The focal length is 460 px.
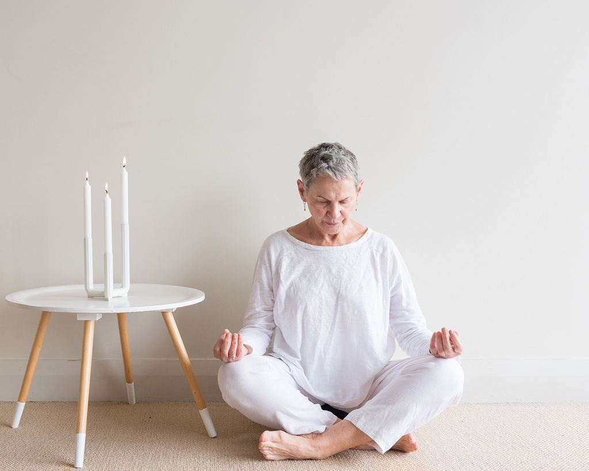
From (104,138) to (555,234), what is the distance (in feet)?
5.70

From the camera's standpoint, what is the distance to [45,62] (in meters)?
1.67

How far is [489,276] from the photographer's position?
5.74 feet

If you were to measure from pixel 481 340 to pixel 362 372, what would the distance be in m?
0.59

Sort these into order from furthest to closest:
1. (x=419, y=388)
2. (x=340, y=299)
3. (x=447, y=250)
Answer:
(x=447, y=250), (x=340, y=299), (x=419, y=388)

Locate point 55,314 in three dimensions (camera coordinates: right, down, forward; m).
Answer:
(-0.89, 0.30, 1.71)

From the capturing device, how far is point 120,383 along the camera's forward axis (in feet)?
5.63

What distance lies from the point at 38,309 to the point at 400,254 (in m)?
1.19

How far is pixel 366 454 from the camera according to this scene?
1.33m

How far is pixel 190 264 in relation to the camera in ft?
5.63

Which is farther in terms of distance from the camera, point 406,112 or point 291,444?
point 406,112

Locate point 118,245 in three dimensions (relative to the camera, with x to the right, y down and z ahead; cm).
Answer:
(-66, 4, 170)

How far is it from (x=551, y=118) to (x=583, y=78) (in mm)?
189

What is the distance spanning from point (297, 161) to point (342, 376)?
78 cm

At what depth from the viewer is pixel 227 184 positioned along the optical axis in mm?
1705

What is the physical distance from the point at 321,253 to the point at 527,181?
0.87 m

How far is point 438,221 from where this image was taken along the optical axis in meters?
1.73

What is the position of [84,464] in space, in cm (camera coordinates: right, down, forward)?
(-57, 62, 124)

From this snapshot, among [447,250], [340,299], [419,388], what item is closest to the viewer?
[419,388]

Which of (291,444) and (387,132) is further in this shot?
(387,132)

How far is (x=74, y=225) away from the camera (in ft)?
5.57

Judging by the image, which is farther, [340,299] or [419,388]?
[340,299]

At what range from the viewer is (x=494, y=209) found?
1739 mm
